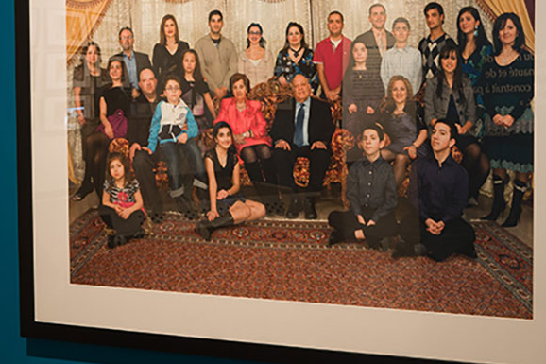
From the camera, how far is the framed photograph?
(A) 1.73 m (B) 0.96 m
-> (A)
